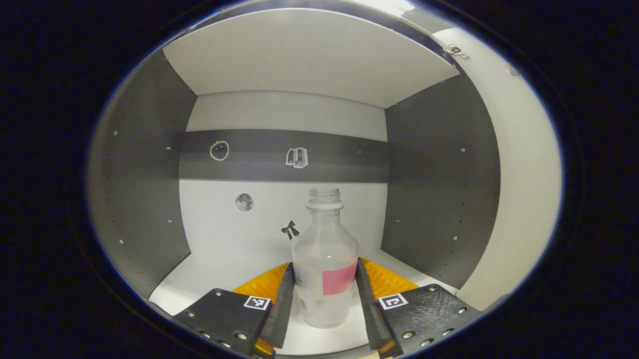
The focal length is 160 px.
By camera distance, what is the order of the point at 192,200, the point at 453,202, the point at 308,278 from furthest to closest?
the point at 192,200 → the point at 453,202 → the point at 308,278

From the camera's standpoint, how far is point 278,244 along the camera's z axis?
300 millimetres

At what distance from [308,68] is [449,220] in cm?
41.4

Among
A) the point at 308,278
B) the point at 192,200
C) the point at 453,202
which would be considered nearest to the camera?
the point at 308,278

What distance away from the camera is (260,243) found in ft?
0.950

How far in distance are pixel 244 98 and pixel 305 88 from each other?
140mm

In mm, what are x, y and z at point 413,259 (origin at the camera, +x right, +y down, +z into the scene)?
(201, 191, 260)

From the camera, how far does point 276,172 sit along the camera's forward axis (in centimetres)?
30.2

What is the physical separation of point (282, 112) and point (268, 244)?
12.40 inches

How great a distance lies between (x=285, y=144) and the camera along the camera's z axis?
307mm

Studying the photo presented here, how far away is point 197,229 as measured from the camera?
0.811ft

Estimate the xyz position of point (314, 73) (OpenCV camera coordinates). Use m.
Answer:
(-0.012, -0.255, 0.258)

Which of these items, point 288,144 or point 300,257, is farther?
point 288,144

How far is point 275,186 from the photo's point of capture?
0.989 feet

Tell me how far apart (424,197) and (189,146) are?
0.492 meters

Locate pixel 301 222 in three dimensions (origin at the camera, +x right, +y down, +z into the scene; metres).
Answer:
(-0.039, 0.095, 0.315)

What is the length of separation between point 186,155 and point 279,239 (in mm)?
285

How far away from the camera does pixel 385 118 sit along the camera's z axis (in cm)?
38.7

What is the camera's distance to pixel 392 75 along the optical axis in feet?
0.777

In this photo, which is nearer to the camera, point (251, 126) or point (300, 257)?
point (300, 257)

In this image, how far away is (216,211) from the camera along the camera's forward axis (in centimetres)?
26.4

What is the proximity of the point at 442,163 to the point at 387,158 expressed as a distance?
0.556 feet

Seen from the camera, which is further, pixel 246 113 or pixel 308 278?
pixel 246 113
